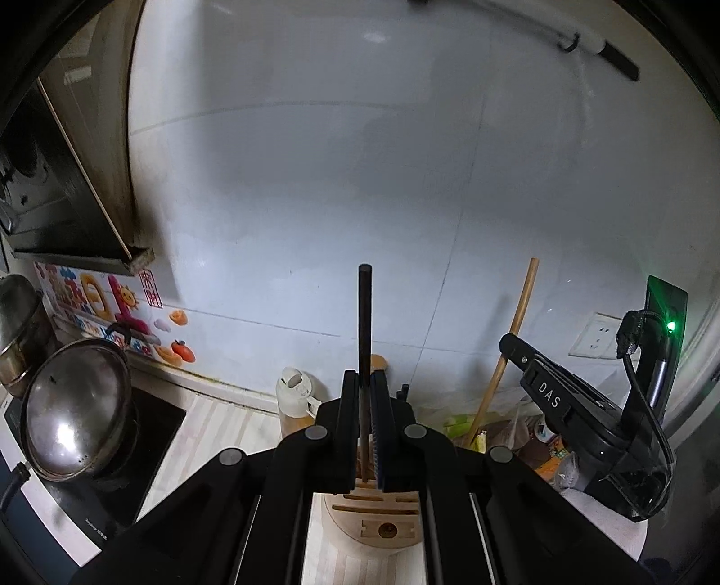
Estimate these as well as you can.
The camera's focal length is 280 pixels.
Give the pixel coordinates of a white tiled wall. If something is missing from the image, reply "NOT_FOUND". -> (x=360, y=179)
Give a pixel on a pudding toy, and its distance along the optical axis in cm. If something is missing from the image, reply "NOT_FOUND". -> NOT_FOUND
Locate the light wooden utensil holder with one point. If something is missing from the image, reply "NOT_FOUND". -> (x=374, y=518)
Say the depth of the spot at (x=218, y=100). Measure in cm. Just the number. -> 20.5
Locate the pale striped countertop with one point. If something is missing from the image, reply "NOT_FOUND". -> (x=212, y=432)
